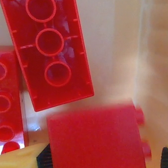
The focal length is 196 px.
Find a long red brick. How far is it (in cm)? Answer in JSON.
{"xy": [43, 35], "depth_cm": 8.9}
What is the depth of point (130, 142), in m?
0.093
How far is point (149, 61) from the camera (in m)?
0.127
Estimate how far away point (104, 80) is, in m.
0.129
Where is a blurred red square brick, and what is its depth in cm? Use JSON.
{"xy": [95, 151], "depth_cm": 8.9}
